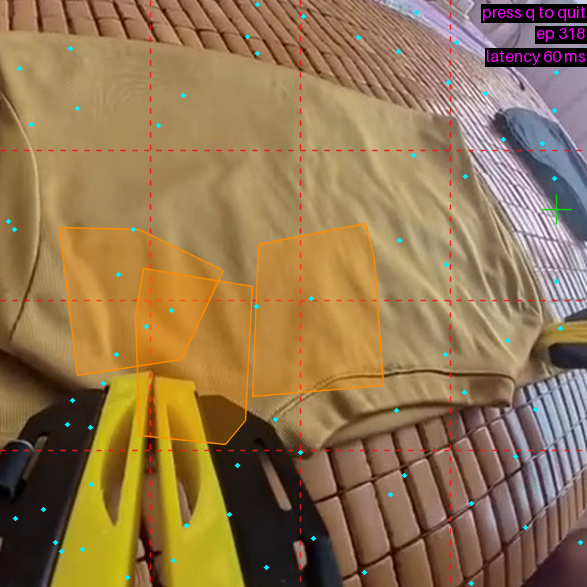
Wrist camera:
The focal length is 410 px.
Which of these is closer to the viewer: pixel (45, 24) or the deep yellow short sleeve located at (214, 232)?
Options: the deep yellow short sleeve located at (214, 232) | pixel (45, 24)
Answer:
the deep yellow short sleeve located at (214, 232)
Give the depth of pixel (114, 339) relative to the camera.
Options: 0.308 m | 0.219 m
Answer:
0.219 m
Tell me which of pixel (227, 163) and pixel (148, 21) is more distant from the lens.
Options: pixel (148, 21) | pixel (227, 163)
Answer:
pixel (148, 21)
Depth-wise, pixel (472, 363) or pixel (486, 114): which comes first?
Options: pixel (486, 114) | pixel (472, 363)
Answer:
pixel (472, 363)
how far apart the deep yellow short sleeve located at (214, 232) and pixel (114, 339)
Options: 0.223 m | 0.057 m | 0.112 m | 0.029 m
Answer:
0.112 m
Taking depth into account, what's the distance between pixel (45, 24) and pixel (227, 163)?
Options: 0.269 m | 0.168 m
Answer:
0.269 m
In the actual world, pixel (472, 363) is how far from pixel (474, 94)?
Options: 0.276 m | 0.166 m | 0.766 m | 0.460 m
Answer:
0.766 m
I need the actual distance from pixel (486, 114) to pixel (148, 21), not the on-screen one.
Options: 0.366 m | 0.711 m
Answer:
0.711 m
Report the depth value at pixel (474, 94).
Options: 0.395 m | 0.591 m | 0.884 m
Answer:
0.884 m
